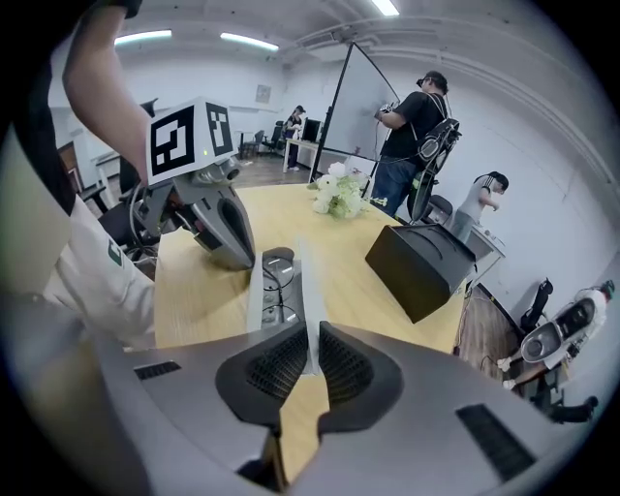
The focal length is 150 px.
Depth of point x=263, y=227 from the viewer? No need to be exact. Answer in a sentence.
Point x=263, y=227 sits about 30 cm away.
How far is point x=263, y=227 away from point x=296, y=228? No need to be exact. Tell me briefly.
About 7 cm apart.
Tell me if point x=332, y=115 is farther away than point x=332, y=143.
Nope
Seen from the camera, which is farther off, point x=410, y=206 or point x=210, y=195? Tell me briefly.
Point x=410, y=206, by depth.
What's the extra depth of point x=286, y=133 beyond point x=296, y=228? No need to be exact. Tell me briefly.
Approximately 250 cm.
